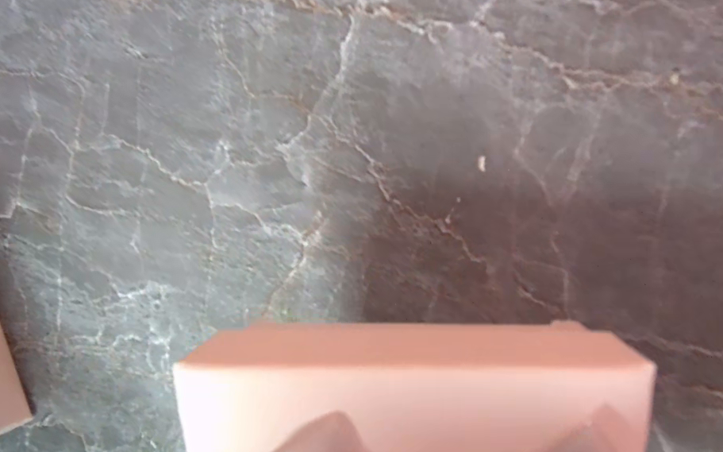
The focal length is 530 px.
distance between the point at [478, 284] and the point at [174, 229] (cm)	8.7
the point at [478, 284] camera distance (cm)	14.4
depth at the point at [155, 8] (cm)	16.2
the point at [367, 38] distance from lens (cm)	15.2
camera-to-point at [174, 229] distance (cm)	15.8
